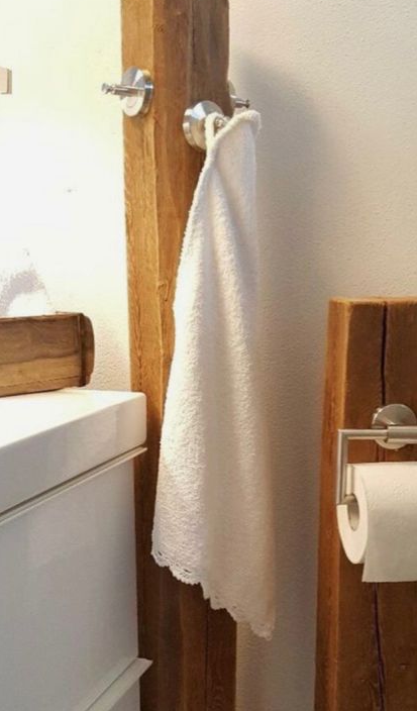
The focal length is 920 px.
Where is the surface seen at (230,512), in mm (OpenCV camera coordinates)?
(29, 202, 1170)

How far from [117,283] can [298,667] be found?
64cm

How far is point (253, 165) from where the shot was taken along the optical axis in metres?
1.16

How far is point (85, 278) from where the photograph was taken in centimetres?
140

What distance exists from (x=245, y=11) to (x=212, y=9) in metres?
0.13

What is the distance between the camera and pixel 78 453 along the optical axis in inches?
40.4

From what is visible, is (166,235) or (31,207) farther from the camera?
(31,207)

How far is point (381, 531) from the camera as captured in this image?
1013mm

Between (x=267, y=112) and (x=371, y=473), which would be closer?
(x=371, y=473)

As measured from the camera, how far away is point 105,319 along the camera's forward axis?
1.40 meters

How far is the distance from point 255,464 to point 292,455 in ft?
0.60

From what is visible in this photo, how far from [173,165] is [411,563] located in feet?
1.84

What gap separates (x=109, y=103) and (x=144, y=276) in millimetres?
308

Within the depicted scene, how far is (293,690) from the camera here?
1.36m

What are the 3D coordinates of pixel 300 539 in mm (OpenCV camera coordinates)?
(136, 272, 1336)

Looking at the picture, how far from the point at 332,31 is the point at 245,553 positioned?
0.69m

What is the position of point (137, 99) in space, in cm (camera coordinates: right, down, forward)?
(-9, -31, 116)

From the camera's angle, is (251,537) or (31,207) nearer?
(251,537)

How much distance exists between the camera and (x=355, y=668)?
116 centimetres

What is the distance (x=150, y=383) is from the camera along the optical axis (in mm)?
1217

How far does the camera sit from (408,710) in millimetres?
1177
